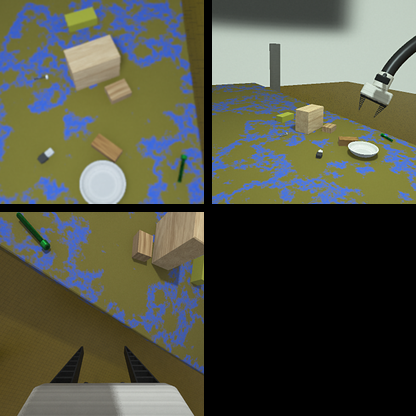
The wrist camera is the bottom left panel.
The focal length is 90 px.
Is it the bolt seen at (33,232) or the surface at (196,284) that's farther from the camera?
=> surface at (196,284)
Seen from the camera, which is farther off, the block seen at (142,246) or the surface at (3,383)?
=> surface at (3,383)
Measure how far the bolt seen at (33,232) and the surface at (185,299) are from each other. Report lengths in cm. Just the number.
=> 36.9
I'd like the distance from the camera to the surface at (152,350). Report lengths in cm. Just the number.
=> 103.1
Is the surface at (199,365) more distant from the camera than 48 cm?
=> No.
Of the surface at (111,341) and the surface at (185,299), is the latter farther from the camera?
=> No.
In this picture, how far from the camera is the surface at (114,293), in cm? Just the number.
=> 19.3
